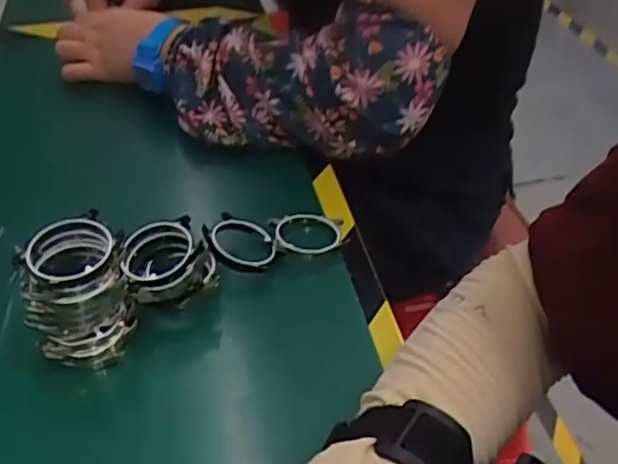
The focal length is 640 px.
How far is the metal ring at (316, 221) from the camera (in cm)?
45.2
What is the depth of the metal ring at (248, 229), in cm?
43.3
